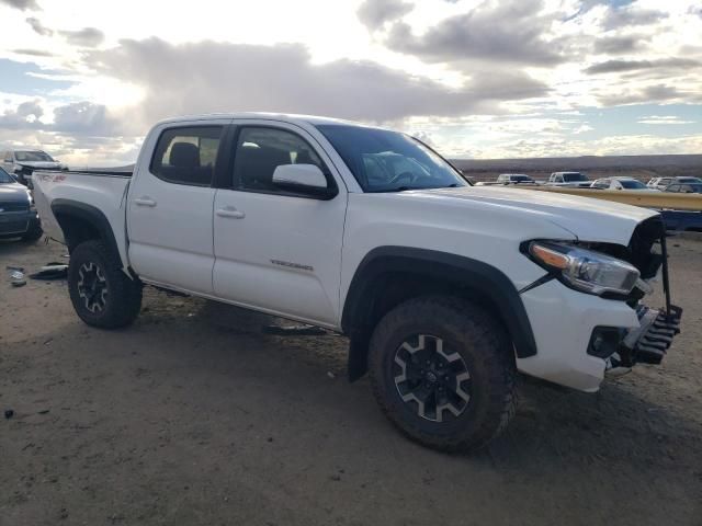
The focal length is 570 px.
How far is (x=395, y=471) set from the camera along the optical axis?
124 inches

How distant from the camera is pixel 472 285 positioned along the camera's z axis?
10.2 ft

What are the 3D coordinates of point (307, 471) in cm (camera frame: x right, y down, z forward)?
(-24, 115, 314)

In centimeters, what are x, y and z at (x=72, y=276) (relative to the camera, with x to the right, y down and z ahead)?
(-268, 13, 550)

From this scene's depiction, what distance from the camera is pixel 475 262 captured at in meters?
3.07

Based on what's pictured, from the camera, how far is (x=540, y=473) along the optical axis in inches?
126

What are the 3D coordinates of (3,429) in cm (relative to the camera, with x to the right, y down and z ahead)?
(-215, 103, 354)

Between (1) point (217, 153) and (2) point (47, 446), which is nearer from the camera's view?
(2) point (47, 446)

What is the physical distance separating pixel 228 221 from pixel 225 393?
1245 mm

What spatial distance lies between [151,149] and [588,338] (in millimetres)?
3819

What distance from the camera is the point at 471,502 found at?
2.90 m

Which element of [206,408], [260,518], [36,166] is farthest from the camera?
[36,166]

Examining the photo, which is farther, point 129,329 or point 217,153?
point 129,329

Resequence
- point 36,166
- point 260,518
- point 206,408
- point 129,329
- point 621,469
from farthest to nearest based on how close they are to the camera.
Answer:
point 36,166
point 129,329
point 206,408
point 621,469
point 260,518

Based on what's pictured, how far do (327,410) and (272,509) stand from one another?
1.16m

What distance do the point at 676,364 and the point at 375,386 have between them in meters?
2.89

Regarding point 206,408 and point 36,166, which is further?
point 36,166

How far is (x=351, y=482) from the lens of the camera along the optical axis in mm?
3047

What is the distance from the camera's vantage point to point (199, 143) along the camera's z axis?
4.61 meters

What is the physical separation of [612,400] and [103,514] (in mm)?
3415

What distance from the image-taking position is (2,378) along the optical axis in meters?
4.31

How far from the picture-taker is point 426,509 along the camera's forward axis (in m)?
2.84

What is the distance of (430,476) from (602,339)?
1173mm
